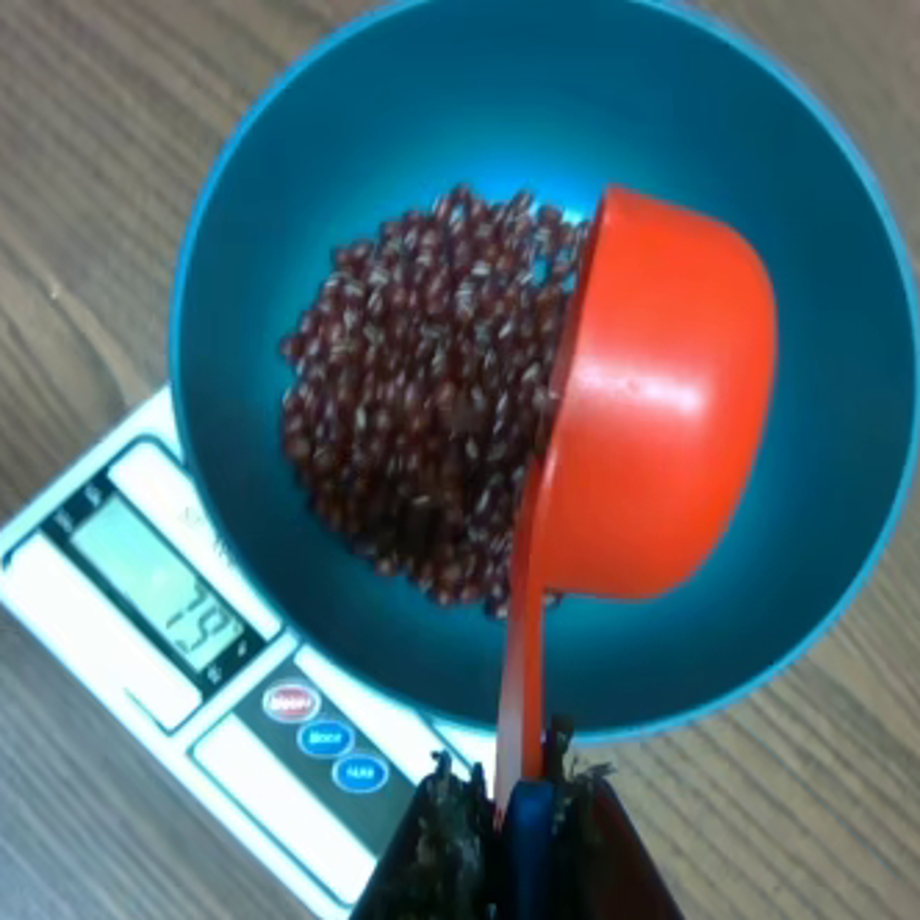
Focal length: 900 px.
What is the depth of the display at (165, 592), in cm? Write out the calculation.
Actual size ≈ 5.2 cm
Edge pixels: (90, 515), (222, 650)
Size in the image = √((222 − 90)² + (650 − 515)²) = 189 px
Depth = focal length × actual size ÷ size in the image = 900 × 5.2 ÷ 189 = 24.8 cm
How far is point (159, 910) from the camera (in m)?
0.26
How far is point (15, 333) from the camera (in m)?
0.26
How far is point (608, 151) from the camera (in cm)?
24.3
